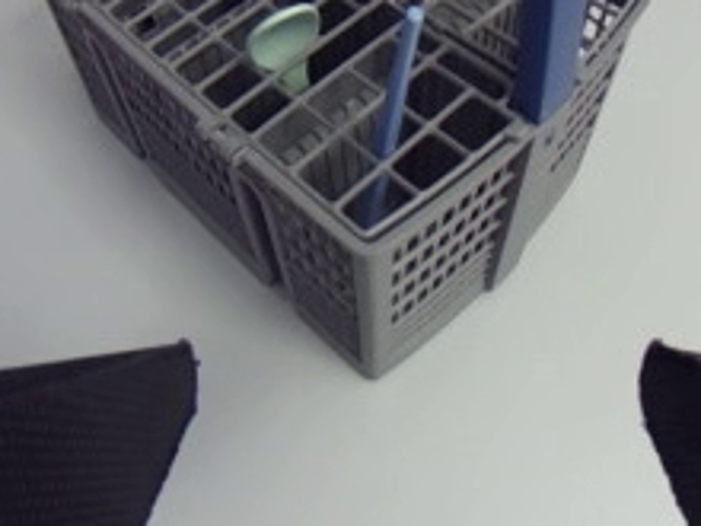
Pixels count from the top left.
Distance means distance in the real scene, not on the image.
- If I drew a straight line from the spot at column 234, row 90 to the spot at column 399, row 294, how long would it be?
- Roughly 85 millimetres.
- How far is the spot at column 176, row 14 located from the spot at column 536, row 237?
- Roughly 184 millimetres.
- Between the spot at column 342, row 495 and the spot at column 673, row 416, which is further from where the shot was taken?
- The spot at column 342, row 495.
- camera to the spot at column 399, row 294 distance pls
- Roughly 233 millimetres.
